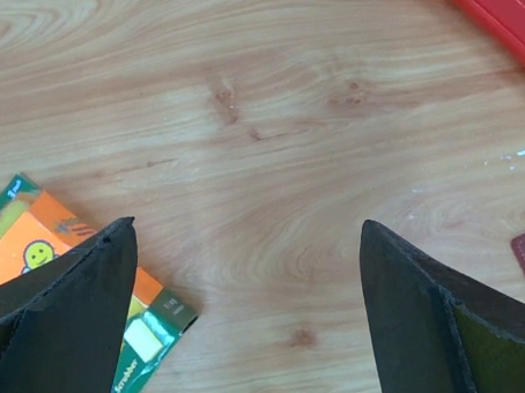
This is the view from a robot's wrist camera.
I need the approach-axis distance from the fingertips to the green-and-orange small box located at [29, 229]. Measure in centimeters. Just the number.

6.9

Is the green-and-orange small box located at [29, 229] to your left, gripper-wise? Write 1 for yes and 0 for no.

1

